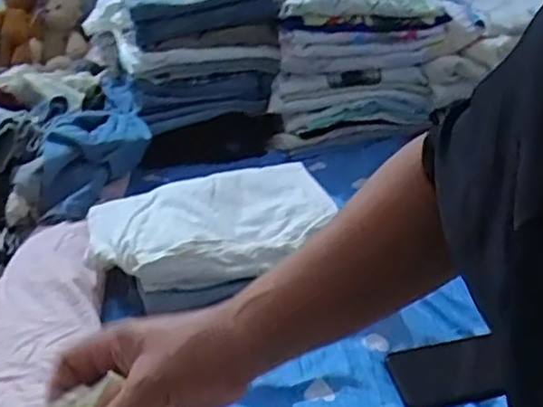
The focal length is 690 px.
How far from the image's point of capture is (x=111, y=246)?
820mm

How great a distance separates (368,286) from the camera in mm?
430

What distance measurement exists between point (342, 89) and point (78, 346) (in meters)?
0.864

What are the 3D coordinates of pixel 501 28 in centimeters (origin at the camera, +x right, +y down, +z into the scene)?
(38.5, -29.3, 117.3)

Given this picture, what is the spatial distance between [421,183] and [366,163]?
811mm

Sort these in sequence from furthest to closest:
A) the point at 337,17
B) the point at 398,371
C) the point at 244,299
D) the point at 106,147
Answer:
1. the point at 337,17
2. the point at 106,147
3. the point at 398,371
4. the point at 244,299

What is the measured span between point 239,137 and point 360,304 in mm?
820

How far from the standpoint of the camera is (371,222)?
433 mm

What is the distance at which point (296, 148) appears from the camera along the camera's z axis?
3.980ft

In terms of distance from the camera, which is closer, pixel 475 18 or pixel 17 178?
pixel 17 178

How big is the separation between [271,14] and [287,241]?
509 millimetres

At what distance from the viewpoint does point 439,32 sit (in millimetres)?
1175

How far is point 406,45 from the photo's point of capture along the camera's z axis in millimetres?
1177

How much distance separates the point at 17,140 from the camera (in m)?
1.058

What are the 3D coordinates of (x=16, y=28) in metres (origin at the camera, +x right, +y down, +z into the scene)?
(-0.623, -0.428, 1.672)

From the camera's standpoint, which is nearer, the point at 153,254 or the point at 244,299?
the point at 244,299

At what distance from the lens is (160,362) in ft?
1.243

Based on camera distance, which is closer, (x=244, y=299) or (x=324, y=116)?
(x=244, y=299)

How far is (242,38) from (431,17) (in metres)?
0.318

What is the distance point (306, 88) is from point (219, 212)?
37.4 cm

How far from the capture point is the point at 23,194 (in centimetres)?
101.7

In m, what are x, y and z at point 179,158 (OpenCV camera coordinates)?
(-0.160, -0.078, 1.203)

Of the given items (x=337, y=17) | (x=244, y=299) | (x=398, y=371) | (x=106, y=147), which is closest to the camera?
(x=244, y=299)
